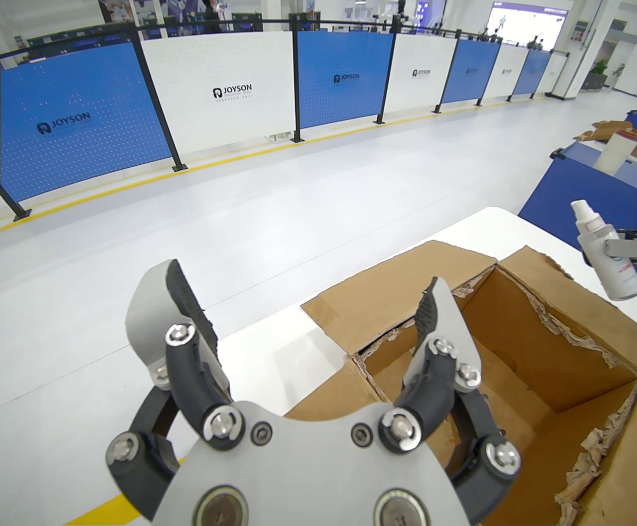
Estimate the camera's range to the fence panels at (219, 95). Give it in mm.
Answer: about 2186 mm
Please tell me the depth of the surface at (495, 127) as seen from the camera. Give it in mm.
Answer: about 3495 mm
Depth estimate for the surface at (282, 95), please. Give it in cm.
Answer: about 250.2 cm
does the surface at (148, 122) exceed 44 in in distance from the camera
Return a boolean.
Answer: true
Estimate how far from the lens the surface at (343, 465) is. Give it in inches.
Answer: about 2.6 in
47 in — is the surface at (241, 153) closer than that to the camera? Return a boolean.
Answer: false
